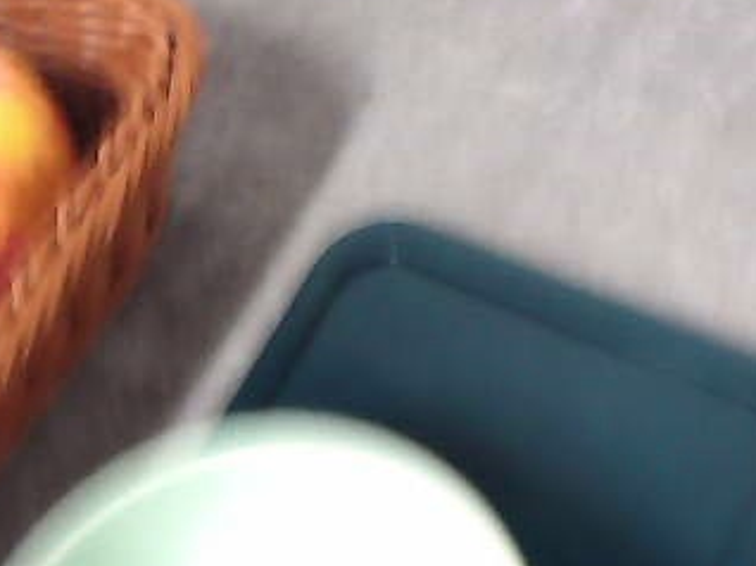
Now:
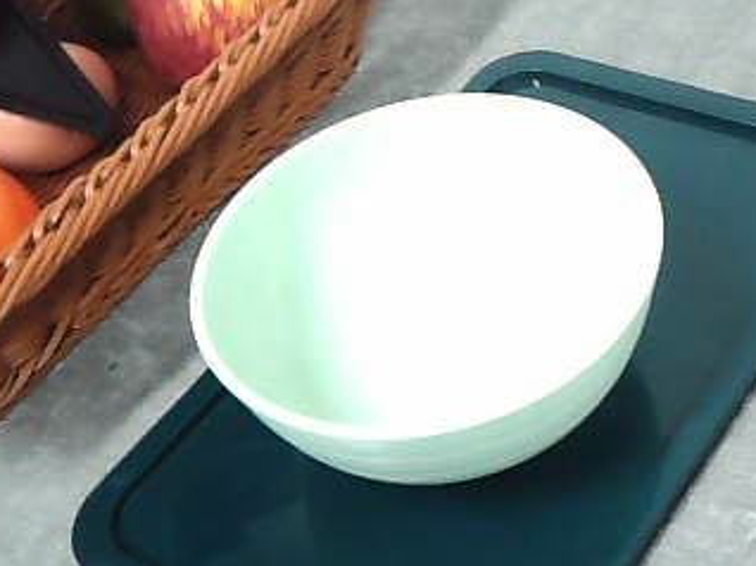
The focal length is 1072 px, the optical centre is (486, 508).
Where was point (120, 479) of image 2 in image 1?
out of view
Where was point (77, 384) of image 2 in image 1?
out of view
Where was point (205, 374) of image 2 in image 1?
out of view
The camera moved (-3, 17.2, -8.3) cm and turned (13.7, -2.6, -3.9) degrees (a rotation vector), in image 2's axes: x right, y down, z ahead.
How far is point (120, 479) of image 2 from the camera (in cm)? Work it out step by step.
Same point in image 1: out of view, so can't triangulate
Estimated depth ≈ 34.6 cm
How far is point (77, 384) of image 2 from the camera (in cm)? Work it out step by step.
Same point in image 1: out of view, so can't triangulate
Estimated depth ≈ 38.1 cm
